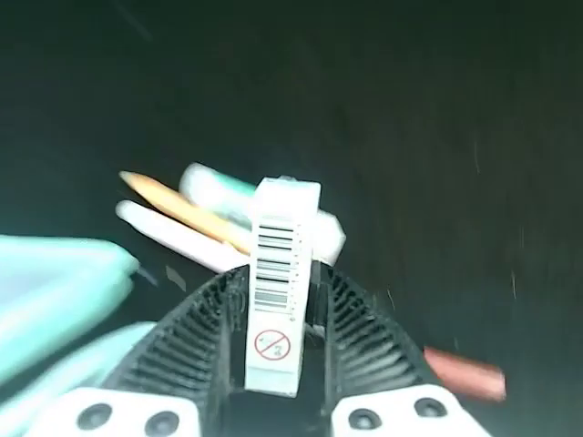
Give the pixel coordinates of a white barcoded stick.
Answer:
(281,274)

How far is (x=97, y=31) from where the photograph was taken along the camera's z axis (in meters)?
0.274

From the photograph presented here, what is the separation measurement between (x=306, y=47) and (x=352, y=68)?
3.3 cm

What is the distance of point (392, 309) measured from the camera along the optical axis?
9.48 inches

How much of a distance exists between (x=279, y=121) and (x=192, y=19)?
3.52 inches

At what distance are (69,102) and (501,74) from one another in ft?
0.906

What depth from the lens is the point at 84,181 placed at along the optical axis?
268 millimetres

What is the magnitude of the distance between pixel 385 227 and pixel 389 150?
0.047 meters

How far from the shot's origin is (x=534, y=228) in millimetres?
237

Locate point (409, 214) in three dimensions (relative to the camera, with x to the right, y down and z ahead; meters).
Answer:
(0.064, -0.002, 0.245)

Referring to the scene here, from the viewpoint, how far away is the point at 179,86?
26.7cm

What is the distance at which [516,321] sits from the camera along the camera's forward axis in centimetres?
23.4

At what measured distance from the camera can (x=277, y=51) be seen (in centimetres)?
26.1

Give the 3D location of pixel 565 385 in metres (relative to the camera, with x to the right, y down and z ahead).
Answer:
(0.146, 0.093, 0.227)

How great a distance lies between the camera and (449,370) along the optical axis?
22.8 centimetres
